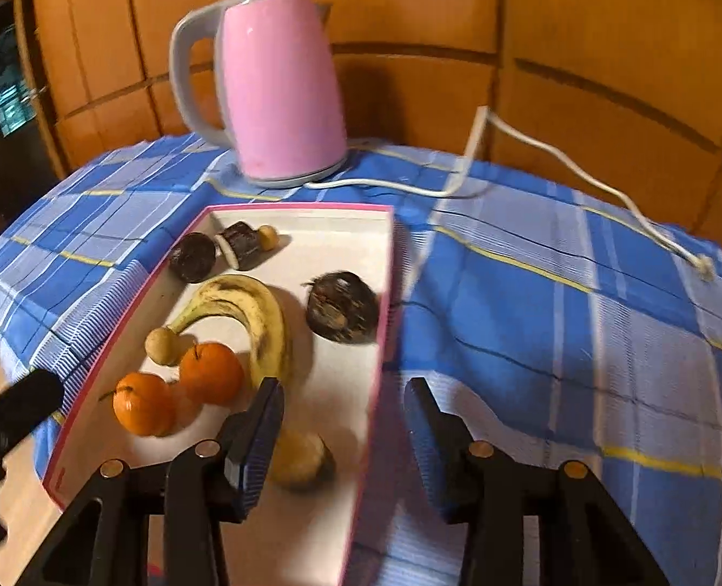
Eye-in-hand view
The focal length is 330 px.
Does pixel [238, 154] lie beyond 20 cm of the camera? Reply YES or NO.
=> YES
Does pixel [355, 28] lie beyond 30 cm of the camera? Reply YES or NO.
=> YES
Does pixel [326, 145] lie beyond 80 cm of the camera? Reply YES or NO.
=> NO
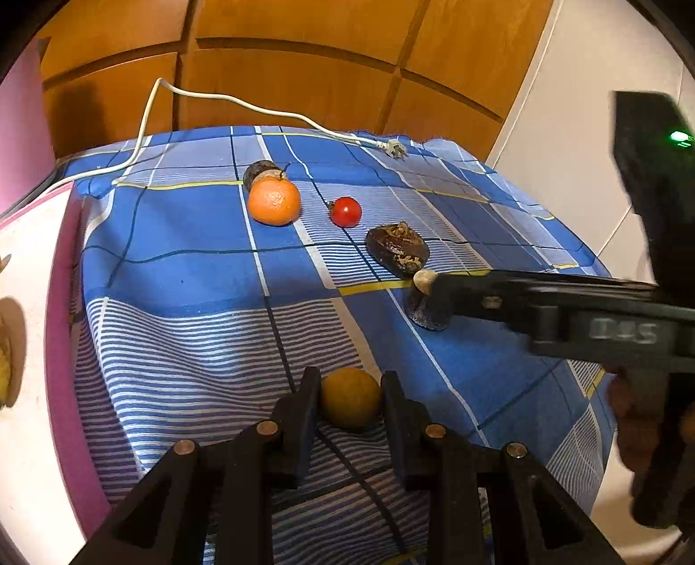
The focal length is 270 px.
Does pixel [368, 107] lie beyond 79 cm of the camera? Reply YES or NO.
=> NO
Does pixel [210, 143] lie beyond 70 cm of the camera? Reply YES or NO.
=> NO
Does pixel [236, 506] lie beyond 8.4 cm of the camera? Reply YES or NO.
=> NO
